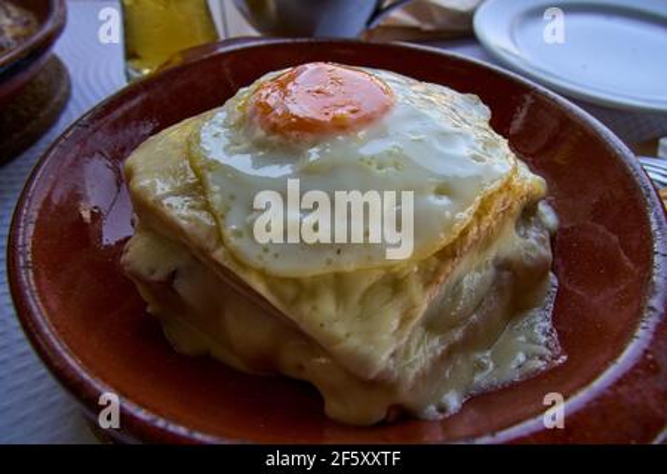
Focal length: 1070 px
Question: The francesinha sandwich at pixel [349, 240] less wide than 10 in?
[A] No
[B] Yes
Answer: [B] Yes

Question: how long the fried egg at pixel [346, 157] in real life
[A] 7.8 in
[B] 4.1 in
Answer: [B] 4.1 in

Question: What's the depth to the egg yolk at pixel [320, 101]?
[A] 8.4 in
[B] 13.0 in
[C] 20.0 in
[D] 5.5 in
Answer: [B] 13.0 in

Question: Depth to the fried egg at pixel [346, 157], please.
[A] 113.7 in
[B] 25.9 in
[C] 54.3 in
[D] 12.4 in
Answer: [D] 12.4 in

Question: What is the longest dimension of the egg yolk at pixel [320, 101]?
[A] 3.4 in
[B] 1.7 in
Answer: [B] 1.7 in

